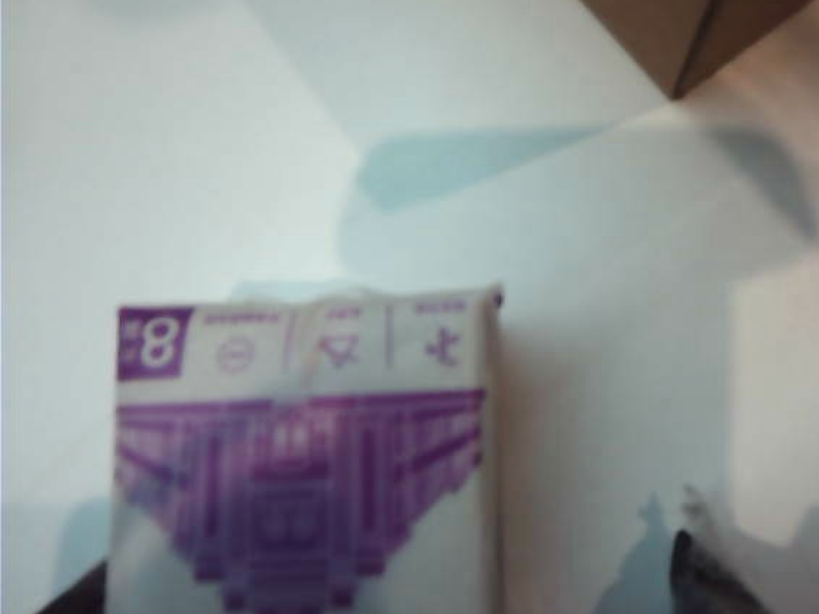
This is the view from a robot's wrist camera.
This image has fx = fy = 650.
Which way is the pack from the fingertips, left or right, and how far? Give it in centimetres. left 1.1
